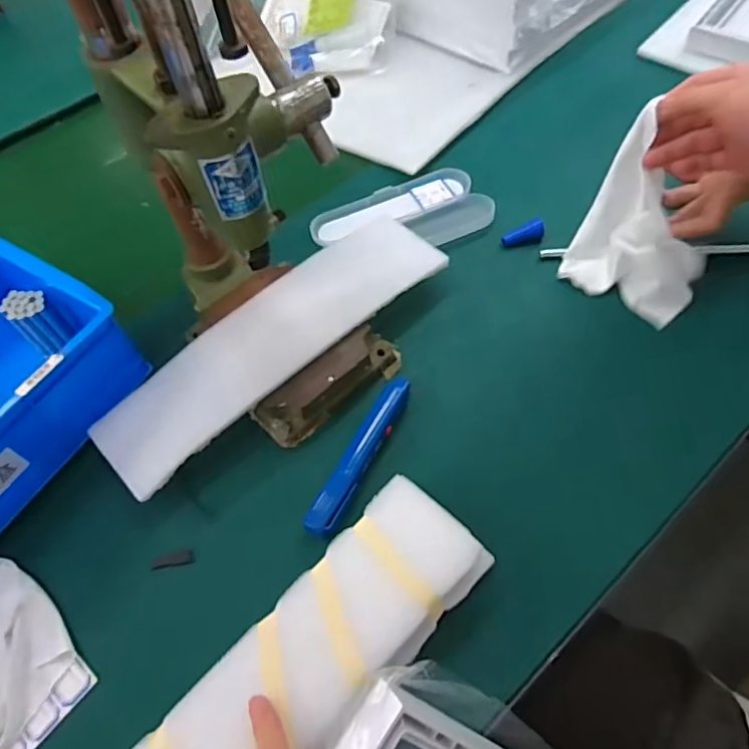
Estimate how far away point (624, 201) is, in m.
0.474
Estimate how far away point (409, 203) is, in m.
0.576
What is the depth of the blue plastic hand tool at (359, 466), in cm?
45.0
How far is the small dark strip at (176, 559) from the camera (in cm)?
42.5
